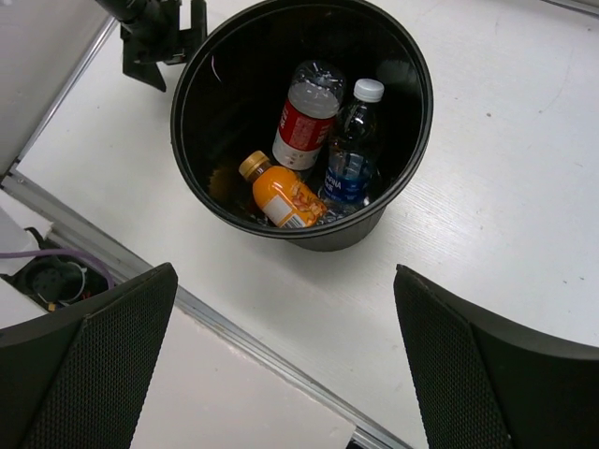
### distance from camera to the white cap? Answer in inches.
The white cap sits 15.2in from the camera.

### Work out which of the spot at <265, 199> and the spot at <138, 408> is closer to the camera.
Between the spot at <265, 199> and the spot at <138, 408>, the one more in the foreground is the spot at <138, 408>.

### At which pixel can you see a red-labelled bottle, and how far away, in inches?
<307, 117>, 16.7in

